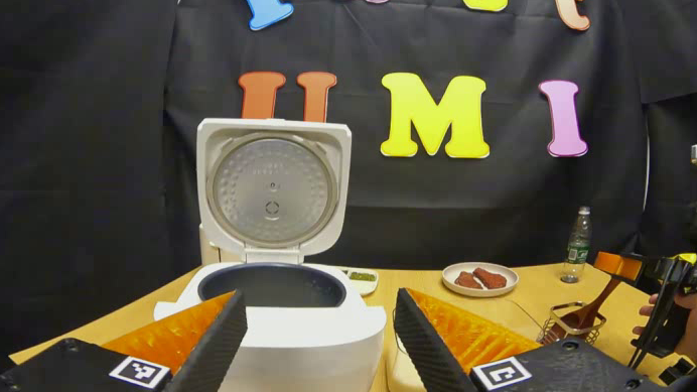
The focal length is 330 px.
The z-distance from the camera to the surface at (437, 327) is 11.8 cm.
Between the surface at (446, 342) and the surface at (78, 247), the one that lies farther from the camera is the surface at (78, 247).
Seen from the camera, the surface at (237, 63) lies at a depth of 90.8 cm.
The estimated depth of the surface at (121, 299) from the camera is 77.4 cm.
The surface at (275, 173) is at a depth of 46.4 cm.
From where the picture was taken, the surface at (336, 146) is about 46.0 cm away.
